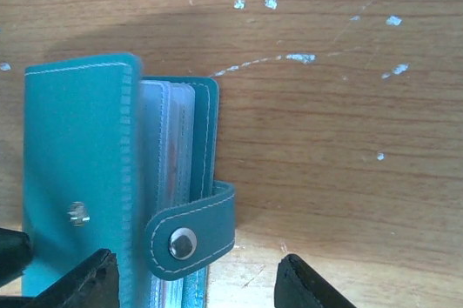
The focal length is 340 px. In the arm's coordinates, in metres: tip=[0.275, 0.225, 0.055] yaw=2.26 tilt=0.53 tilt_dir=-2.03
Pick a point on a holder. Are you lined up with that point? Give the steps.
Holder: pixel (78, 161)
Where the gripper would land: (215, 246)
Offset right in the image ≈ -0.043 m
Offset up in the image ≈ 0.029 m
Image right, in the arm's axes = (cos(yaw), sin(yaw)) = (cos(2.26), sin(2.26)) = (-0.636, 0.772)
Image up, in the arm's axes = (-sin(yaw), cos(yaw)) = (-0.772, -0.636)
Move = offset right · image right + offset up · image up = -0.043 · (-0.636, 0.772) + 0.029 · (-0.772, -0.636) = (0.005, -0.052) m
New position = tip + move = (0.275, 0.225) + (0.005, -0.052) = (0.280, 0.173) m
Length of the move = √(0.005² + (-0.052)²) = 0.052 m
Lined up (within 0.02 m)? 0.052 ≥ 0.02, so no
